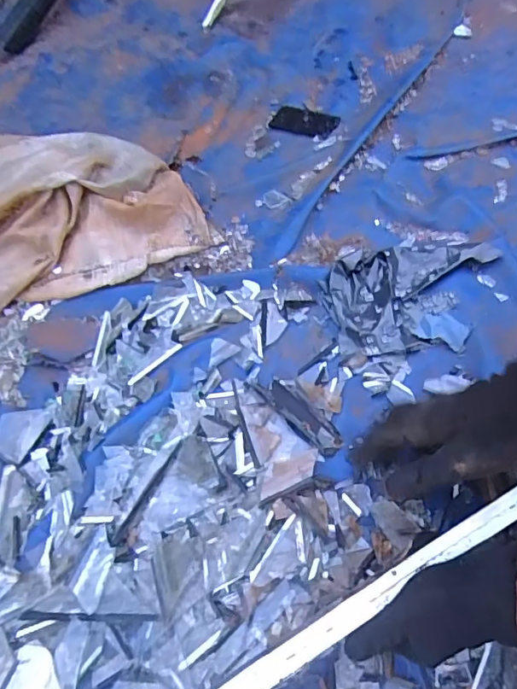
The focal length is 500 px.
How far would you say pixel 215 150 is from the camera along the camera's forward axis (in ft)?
2.496

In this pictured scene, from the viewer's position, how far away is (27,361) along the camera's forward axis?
593 mm

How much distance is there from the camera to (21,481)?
522mm

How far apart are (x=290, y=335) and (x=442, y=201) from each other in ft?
0.875

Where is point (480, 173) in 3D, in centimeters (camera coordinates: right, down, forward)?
(30.8, -23.5, 65.7)

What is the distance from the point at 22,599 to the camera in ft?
1.495

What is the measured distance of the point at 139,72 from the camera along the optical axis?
907mm

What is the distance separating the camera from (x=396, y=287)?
1.860ft

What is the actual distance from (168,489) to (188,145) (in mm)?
512

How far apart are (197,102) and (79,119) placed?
7.55 inches

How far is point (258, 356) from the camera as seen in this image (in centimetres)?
55.4

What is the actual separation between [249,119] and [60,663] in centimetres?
70.9

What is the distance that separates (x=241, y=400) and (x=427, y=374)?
0.641 feet

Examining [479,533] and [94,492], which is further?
[94,492]

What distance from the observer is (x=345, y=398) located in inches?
20.06

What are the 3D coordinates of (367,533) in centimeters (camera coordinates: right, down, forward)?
(9.9, 16.7, 44.1)

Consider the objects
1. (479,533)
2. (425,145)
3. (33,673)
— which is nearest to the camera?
(479,533)

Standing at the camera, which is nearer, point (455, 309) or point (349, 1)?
point (455, 309)

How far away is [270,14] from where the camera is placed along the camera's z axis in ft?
3.109

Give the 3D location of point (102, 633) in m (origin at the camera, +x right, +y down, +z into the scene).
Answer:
(-0.125, 0.238, 0.440)

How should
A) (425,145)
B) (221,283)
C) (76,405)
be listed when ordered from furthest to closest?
(425,145), (221,283), (76,405)

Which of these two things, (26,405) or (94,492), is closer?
(94,492)

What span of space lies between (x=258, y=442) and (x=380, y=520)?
0.439ft
